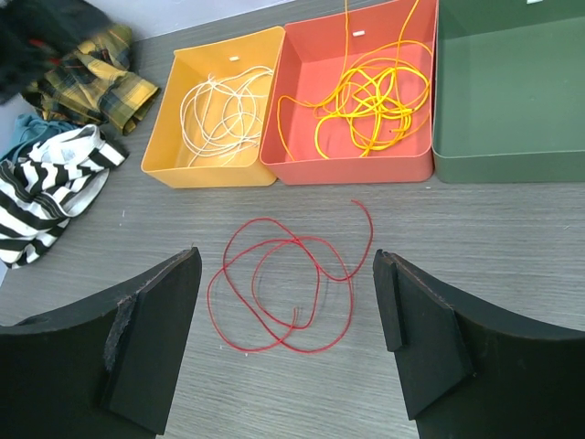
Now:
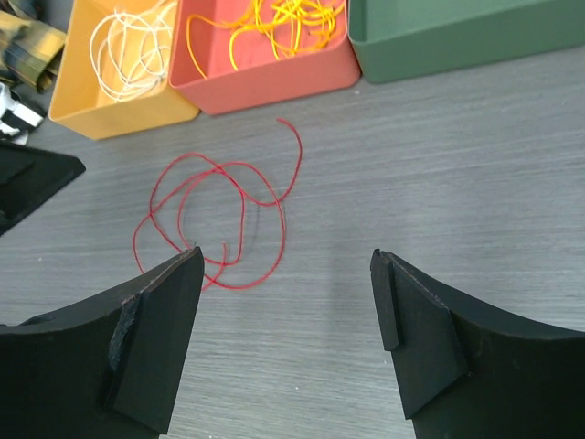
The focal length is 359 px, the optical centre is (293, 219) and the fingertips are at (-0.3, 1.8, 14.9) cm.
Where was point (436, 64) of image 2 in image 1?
[506, 177]
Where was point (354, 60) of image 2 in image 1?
[431, 164]
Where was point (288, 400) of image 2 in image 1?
out of view
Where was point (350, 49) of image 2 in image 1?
[430, 158]
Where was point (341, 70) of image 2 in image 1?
[417, 170]
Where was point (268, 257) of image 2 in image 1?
[335, 327]
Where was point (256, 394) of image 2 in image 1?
out of view
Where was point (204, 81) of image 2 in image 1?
[292, 163]
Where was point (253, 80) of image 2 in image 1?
[336, 166]
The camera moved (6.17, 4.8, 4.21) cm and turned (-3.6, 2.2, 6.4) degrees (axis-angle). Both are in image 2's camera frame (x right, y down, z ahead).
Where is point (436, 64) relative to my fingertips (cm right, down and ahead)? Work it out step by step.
Same point in image 1: (506, 177)
Lens distortion: small
Without the rotation = (506, 177) rotated by (3.6, -2.2, -6.4) degrees = (483, 133)
Parallax in y = 133 - 64 = 69 px
Pixels from centre = 133 - 219 = -86 px
Depth = (focal length · move down - pixels from centre · move ahead) / parallax = (359 · 4.8 - (-86) · 4.21) / 69 = (1723.2 - (-362.06)) / 69 = 2085.26 / 69 = 30.2 cm
Right of the camera ≈ 12.1 cm
Down from the camera ≈ -13.1 cm
From the fingertips = (right, down, depth) - fingertips = (12.1, -13.1, 30.2) - (-0.3, 1.8, 14.9) = (12.4, -14.9, 15.3) cm
Between the fingers? no
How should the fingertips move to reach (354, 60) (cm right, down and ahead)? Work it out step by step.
Same point in image 1: (431, 164)
Lens distortion: small
Without the rotation = (431, 164) rotated by (3.6, -2.2, -6.4) degrees = (409, 127)
Parallax in y = 127 - 60 = 67 px
Pixels from centre = 127 - 219 = -92 px
Depth = (focal length · move down - pixels from centre · move ahead) / parallax = (359 · 4.8 - (-92) · 4.21) / 67 = (1723.2 - (-387.32)) / 67 = 2110.52 / 67 = 31.5 cm
Right of the camera = (x - centre x) · depth / focal length = (354 - 293) · 31.5 / 359 = 5.4 cm
Down from the camera = (y - centre y) · depth / focal length = (60 - 219) · 31.5 / 359 = -14.0 cm
From the fingertips = (right, down, depth) - fingertips = (5.4, -14.0, 31.5) - (-0.3, 1.8, 14.9) = (5.7, -15.8, 16.6) cm
Between the fingers? no
